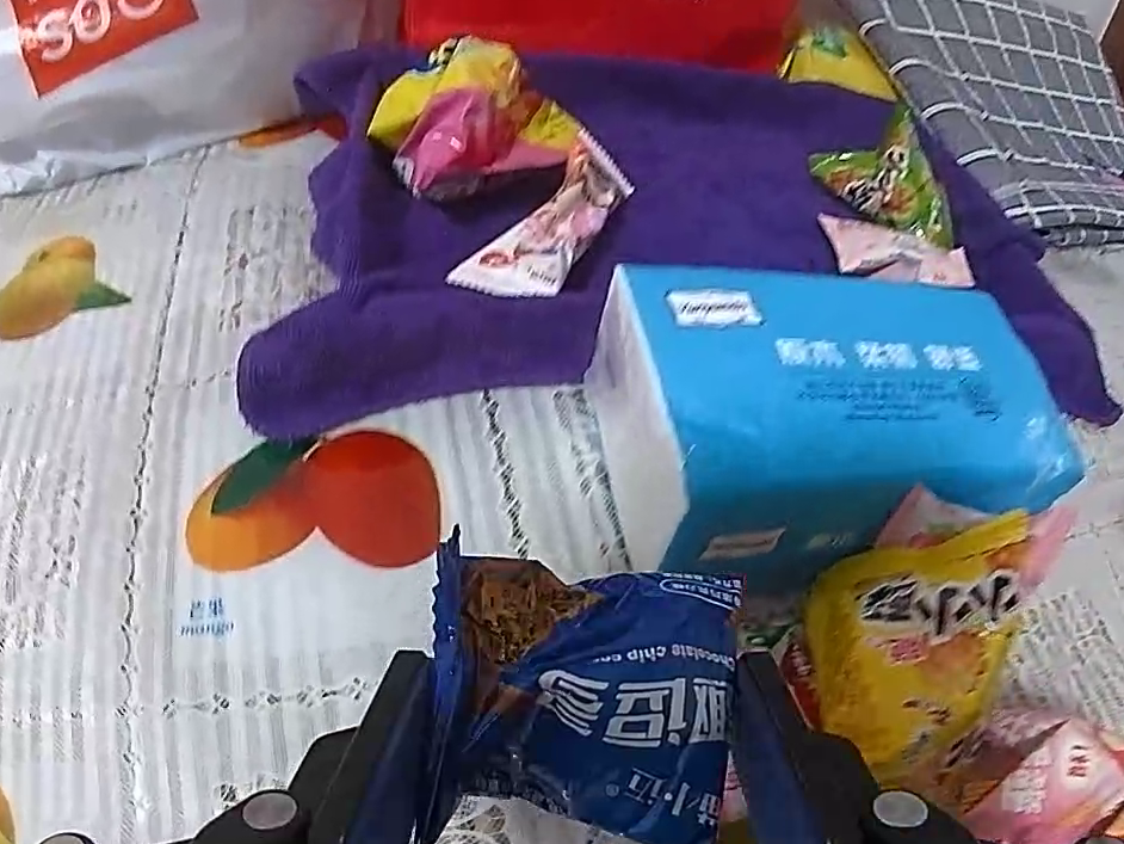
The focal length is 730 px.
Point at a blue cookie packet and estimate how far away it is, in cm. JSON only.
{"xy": [584, 701], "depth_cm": 10.9}
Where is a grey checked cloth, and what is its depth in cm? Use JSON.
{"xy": [1008, 76], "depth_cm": 43.7}
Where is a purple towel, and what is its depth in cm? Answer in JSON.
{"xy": [710, 147], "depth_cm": 37.2}
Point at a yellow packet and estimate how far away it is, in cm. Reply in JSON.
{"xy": [908, 632], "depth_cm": 16.8}
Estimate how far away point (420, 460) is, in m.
0.23
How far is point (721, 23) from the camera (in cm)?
35.5
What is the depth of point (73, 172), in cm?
29.3
